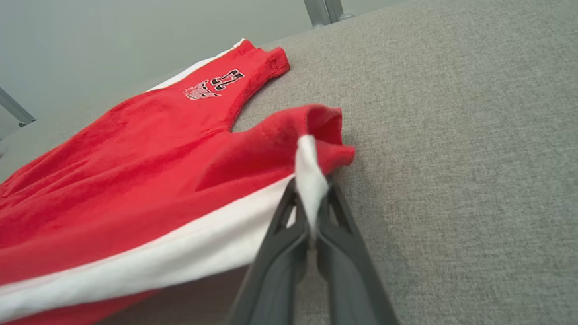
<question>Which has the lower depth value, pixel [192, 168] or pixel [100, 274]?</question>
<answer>pixel [100, 274]</answer>
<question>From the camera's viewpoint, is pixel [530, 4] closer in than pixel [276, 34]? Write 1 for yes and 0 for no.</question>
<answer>1</answer>
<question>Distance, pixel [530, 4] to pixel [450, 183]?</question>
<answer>about 18.1 cm</answer>
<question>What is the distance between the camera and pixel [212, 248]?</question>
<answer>about 12.7 cm</answer>
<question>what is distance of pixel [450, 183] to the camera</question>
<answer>about 15.8 cm</answer>
